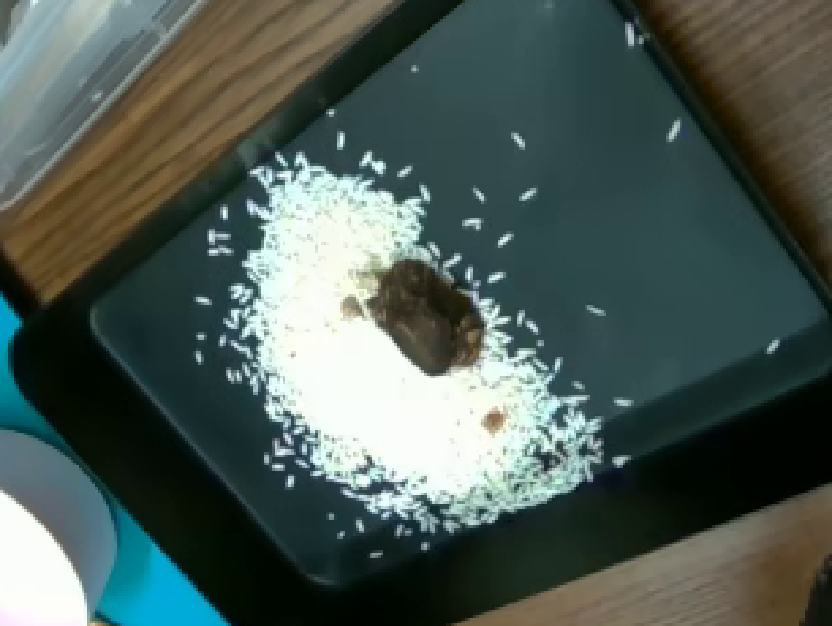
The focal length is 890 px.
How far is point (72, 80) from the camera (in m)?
0.30
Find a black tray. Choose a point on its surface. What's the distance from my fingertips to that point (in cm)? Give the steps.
Where the fingertips would meet: pixel (373, 601), depth: about 9.5 cm
Black tray: pixel (507, 53), depth: about 27.3 cm
Ahead = object depth - fingertip depth = 27.3 - 9.5 = 17.8 cm
Right of the fingertips: about 4.1 cm
Down from the fingertips: about -10.4 cm
Straight-line distance = sqrt(ahead^2 + right^2 + down^2) = sqrt(17.8^2 + 4.1^2 + (-10.4)^2) = 21.0 cm
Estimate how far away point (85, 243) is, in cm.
36.1
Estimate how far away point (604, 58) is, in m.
0.26
